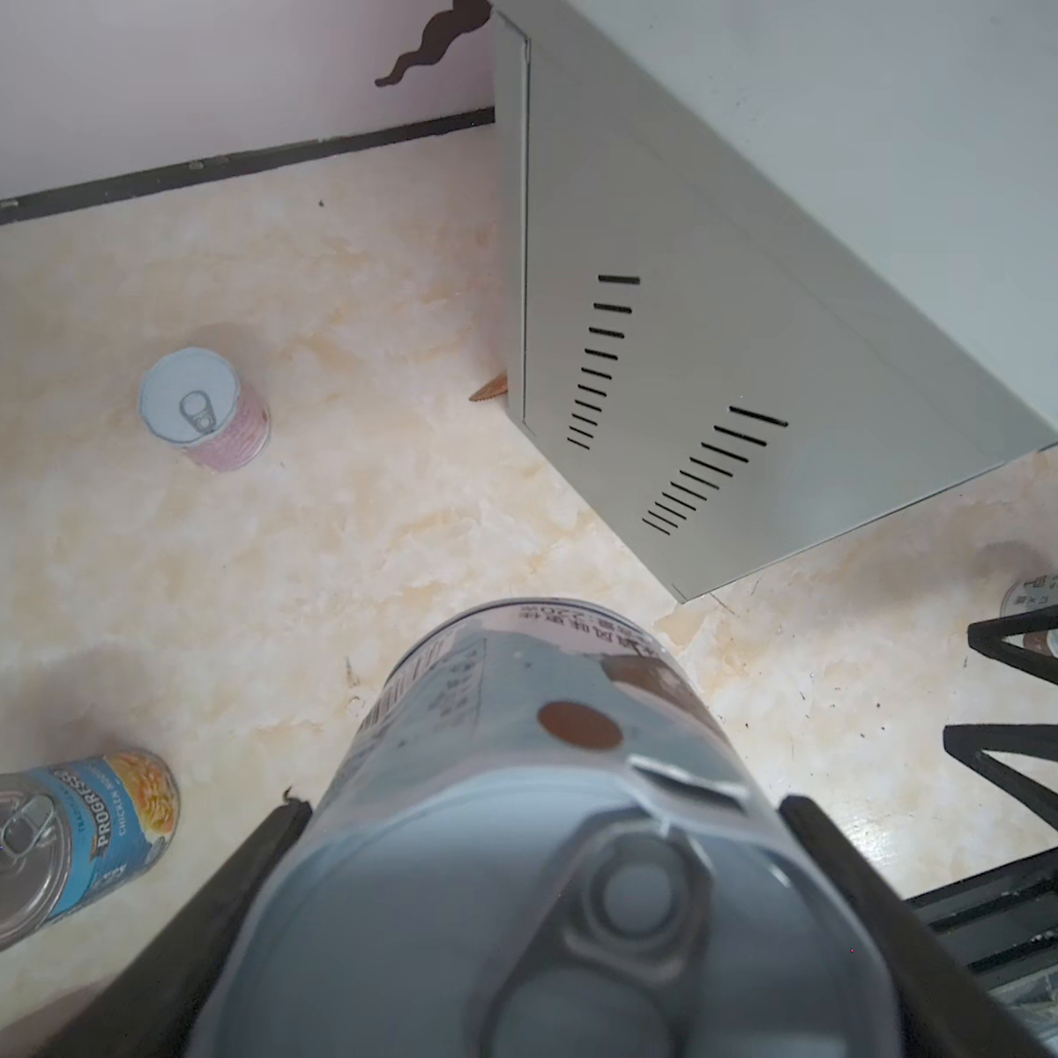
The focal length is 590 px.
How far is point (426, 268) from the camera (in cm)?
54.6
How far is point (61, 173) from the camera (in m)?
0.56
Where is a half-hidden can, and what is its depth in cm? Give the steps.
Pixel: (40, 839)
Opposite edges: (5, 774), (77, 909)
Size in the image = √((77 − 5)² + (909 − 774)²) = 153 px
Physical size ≈ 8.2 cm
Depth = focal length × physical size / size in the image = 590 × 8.2 / 153 = 31.6 cm
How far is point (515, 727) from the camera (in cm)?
7.1
